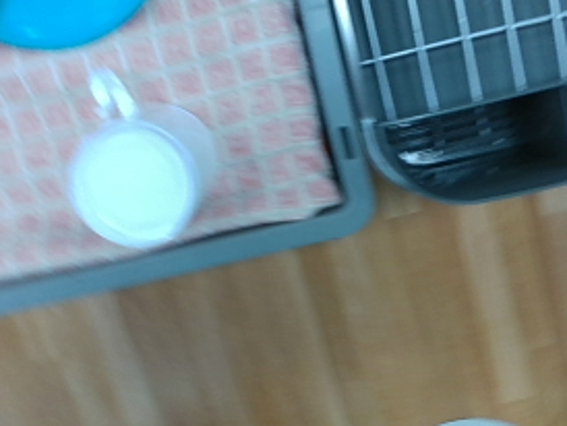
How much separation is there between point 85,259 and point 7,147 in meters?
0.091

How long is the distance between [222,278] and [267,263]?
0.134ft

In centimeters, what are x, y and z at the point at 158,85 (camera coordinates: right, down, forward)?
(-7.9, -8.1, 40.0)

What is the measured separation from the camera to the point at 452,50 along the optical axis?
0.444 m

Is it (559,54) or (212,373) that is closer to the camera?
(559,54)

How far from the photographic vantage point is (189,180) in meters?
0.337

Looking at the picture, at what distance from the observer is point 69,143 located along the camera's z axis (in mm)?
415

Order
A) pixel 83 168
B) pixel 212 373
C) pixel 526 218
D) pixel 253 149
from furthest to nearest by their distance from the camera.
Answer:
pixel 212 373 → pixel 526 218 → pixel 253 149 → pixel 83 168

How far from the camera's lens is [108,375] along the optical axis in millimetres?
563

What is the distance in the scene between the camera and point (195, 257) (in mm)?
403

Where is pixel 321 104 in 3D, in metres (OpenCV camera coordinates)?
(0.024, -0.068, 0.396)

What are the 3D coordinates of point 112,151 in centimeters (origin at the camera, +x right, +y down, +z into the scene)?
(-9.1, -3.2, 33.6)

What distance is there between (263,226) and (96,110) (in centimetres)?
13.1

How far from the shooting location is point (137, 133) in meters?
0.334

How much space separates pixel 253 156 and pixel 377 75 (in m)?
0.111

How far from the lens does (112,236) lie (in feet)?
1.124

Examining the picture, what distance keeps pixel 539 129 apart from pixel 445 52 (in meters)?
0.085

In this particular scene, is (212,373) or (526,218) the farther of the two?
(212,373)

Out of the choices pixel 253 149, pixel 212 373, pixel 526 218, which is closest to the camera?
pixel 253 149

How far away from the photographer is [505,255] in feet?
1.694

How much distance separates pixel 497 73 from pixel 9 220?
35.0 cm

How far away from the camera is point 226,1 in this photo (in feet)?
1.259

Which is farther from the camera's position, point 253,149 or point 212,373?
point 212,373
